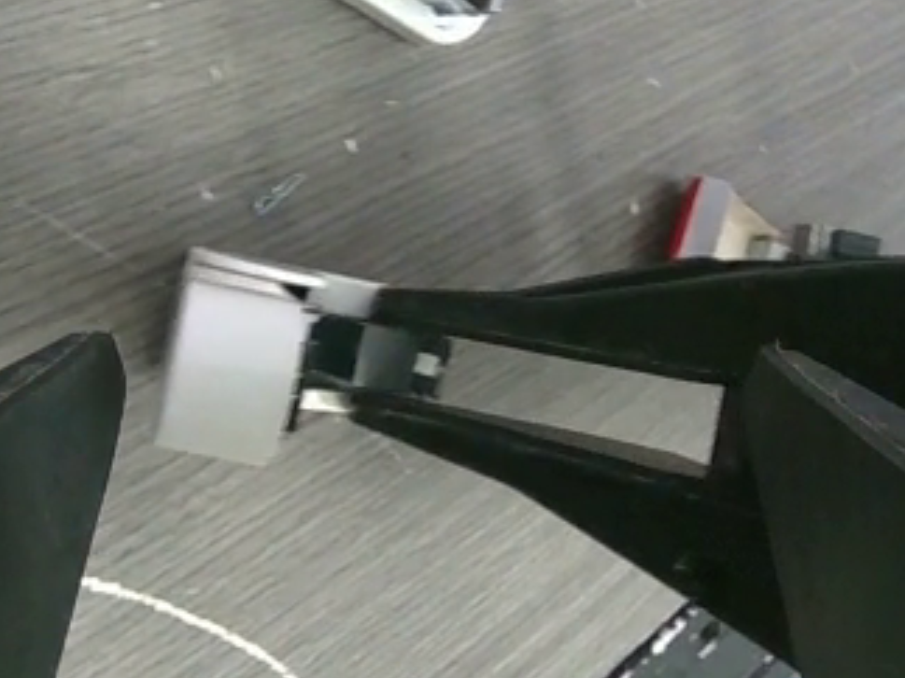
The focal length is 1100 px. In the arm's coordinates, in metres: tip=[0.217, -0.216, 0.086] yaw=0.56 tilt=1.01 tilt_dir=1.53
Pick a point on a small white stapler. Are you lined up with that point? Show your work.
Small white stapler: pixel (228, 360)
Where the gripper would land if lowered straight down: (217, 304)
Offset right in the image: about 0.001 m
Offset up in the image: about -0.009 m
Image right, in the arm's axes = (cos(yaw), sin(yaw)) = (cos(0.56), sin(0.56)) = (0.847, 0.531)
Image up, in the arm's axes = (-sin(yaw), cos(yaw)) = (-0.531, 0.847)
Move = offset right * image right + offset up * image up = 0.001 * (0.847, 0.531) + (-0.009) * (-0.531, 0.847) = (0.006, -0.007) m
New position = tip + move = (0.217, -0.216) + (0.006, -0.007) = (0.223, -0.223) m
Length of the move = sqrt(0.006^2 + (-0.007)^2) = 0.009 m
Lined up (within 0.02 m)? 0.009 < 0.02, so yes
